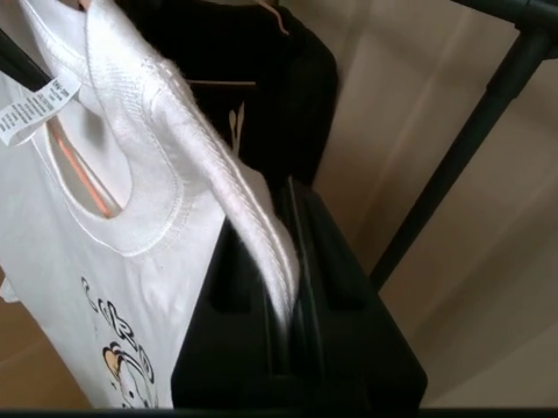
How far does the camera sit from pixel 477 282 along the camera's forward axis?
0.642 meters

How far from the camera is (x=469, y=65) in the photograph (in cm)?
52.5

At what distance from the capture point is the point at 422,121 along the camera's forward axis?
60.2cm

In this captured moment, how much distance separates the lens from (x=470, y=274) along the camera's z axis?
25.40 inches

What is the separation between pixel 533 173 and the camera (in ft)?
1.705

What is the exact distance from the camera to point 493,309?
0.638 metres

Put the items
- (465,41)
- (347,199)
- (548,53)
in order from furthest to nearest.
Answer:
1. (347,199)
2. (465,41)
3. (548,53)

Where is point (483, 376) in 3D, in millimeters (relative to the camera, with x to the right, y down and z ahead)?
(364, 302, 705)

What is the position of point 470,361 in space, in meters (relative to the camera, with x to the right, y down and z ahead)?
(0.347, 0.279, 0.715)

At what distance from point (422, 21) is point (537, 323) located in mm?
474

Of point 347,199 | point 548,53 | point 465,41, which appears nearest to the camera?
point 548,53

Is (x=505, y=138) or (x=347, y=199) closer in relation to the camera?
(x=505, y=138)

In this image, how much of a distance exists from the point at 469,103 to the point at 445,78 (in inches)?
1.91

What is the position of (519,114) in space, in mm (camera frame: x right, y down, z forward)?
(303, -120, 503)

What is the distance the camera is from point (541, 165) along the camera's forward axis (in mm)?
510

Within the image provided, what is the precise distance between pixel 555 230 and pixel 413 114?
24.8 centimetres

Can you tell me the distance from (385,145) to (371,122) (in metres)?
0.048

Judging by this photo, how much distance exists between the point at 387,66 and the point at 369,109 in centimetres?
8.1

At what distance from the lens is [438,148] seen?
599mm

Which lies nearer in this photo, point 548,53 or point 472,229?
point 548,53

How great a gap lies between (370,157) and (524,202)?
0.825 ft

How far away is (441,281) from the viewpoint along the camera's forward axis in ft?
2.275
